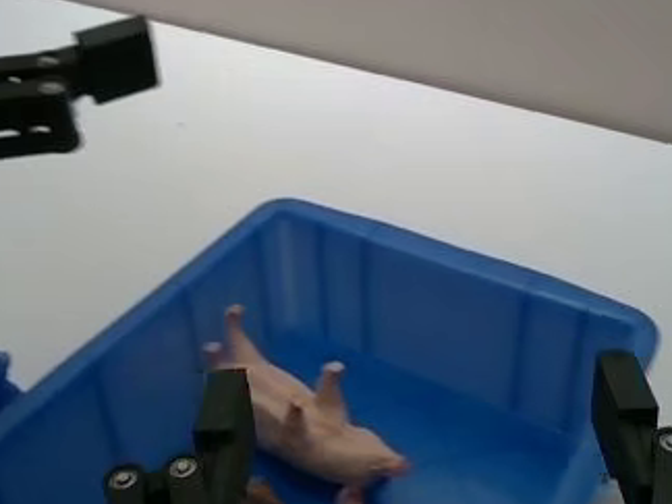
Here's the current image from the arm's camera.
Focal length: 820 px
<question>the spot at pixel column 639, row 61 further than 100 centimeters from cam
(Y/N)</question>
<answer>N.</answer>
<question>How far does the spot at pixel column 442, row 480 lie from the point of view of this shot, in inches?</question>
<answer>Roughly 13.0 inches.</answer>
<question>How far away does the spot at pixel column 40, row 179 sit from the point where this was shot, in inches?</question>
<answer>Roughly 20.9 inches.</answer>
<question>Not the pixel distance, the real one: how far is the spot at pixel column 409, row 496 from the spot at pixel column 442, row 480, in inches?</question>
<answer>Roughly 0.6 inches.</answer>
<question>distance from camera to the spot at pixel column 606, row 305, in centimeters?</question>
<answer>Roughly 30.2 centimeters.</answer>
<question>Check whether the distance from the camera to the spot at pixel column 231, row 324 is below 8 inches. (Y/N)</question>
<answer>N.</answer>
